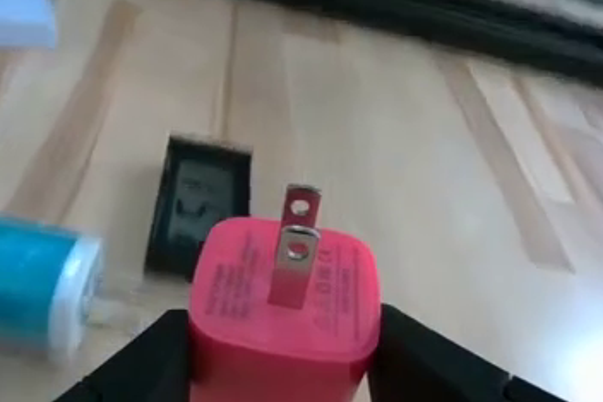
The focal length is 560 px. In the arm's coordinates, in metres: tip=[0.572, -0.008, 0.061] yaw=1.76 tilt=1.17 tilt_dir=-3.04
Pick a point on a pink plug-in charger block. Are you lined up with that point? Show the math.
Pink plug-in charger block: at (281, 337)
Spot straight below the gripper: (293, 339)
Offset right in the image ≈ -0.006 m
Offset up in the image ≈ -0.011 m
Image right, in the arm's axes = (cos(yaw), sin(yaw)) = (cos(1.76), sin(1.76)) = (-0.188, 0.982)
Image up, in the arm's axes = (-sin(yaw), cos(yaw)) = (-0.982, -0.188)
Move = offset right × image right + offset up × image up = -0.006 × (-0.188, 0.982) + (-0.011) × (-0.982, -0.188) = (0.012, -0.004) m
Target = tip + move = (0.572, -0.008) + (0.012, -0.004) = (0.584, -0.012) m
Length of the move = √(0.012² + (-0.004)²) = 0.013 m
Lined up (within 0.02 m)? 0.013 < 0.02, so yes
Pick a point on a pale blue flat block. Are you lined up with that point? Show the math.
Pale blue flat block: at (12, 4)
Spot straight below the gripper: (293, 339)
Offset right in the image ≈ -0.113 m
Offset up in the image ≈ 0.200 m
Image right, in the arm's axes = (cos(yaw), sin(yaw)) = (cos(1.76), sin(1.76)) = (-0.188, 0.982)
Image up, in the arm's axes = (-sin(yaw), cos(yaw)) = (-0.982, -0.188)
Move = offset right × image right + offset up × image up = -0.113 × (-0.188, 0.982) + 0.200 × (-0.982, -0.188) = (-0.175, -0.149) m
Target = tip + move = (0.572, -0.008) + (-0.175, -0.149) = (0.397, -0.157) m
Length of the move = √((-0.175)² + (-0.149)²) = 0.230 m
Lined up (within 0.02 m)? 0.230 ≥ 0.02, so no
